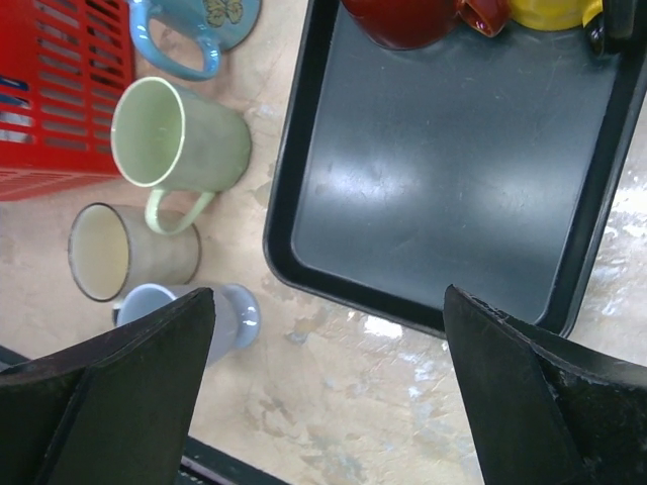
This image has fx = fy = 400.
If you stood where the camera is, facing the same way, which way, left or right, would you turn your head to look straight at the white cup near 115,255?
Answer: left
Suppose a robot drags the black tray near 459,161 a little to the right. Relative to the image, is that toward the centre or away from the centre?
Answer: away from the centre
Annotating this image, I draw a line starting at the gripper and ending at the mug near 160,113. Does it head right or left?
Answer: left
